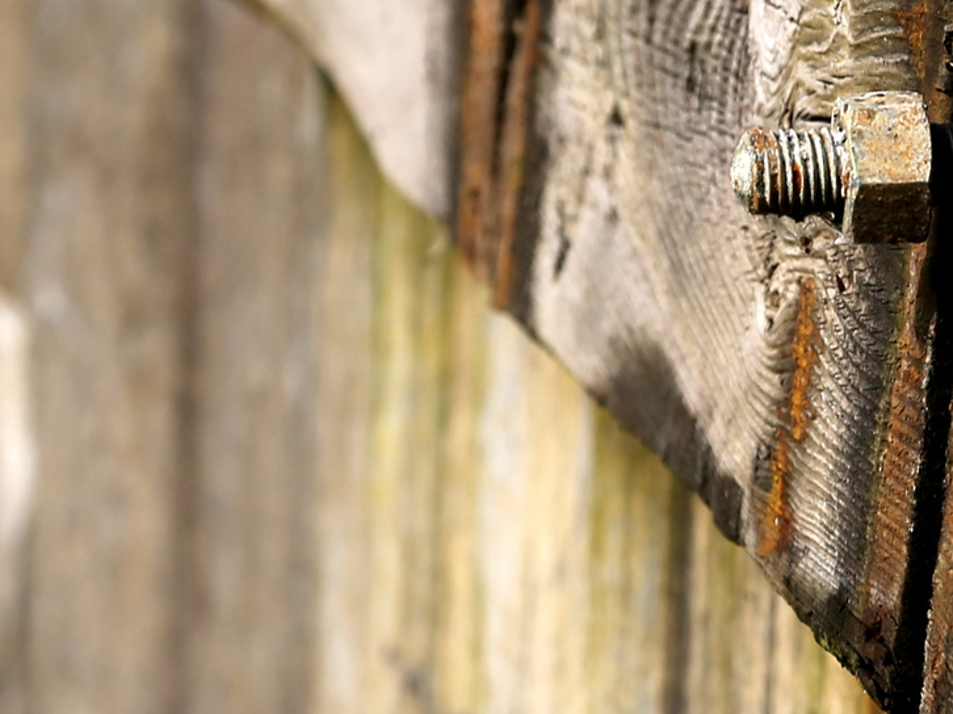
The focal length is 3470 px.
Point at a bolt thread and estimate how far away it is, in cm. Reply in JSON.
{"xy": [790, 172], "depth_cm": 58.6}
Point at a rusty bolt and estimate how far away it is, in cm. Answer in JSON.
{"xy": [846, 169], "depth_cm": 58.3}
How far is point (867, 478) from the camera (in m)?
0.621
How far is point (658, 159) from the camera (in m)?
0.724
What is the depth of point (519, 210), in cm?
80.4
